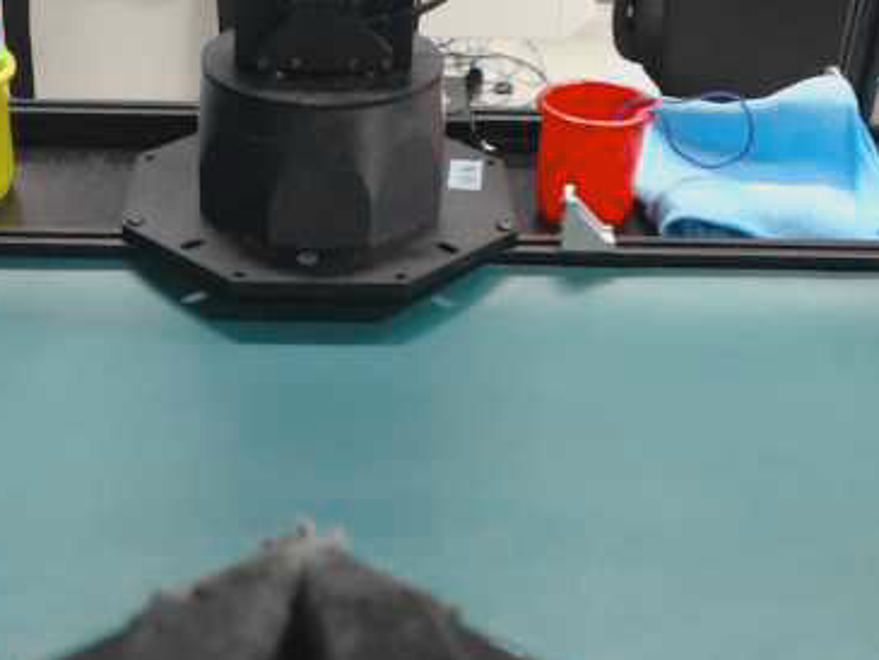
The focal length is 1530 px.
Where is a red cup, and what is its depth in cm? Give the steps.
Position in the image: (593, 148)
Endpoints: (540, 148), (638, 155)
Apparent span = sqrt((638 - 540)**2 + (155 - 148)**2) = 98 px
Real span ~ 4.6 cm
Depth = focal length * real span / apparent span = 1530 * 4.6 / 98 = 71.8 cm
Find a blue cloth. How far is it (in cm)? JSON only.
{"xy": [774, 162], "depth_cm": 77.0}
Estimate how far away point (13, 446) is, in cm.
57.3
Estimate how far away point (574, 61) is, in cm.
244.7
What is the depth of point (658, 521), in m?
0.540
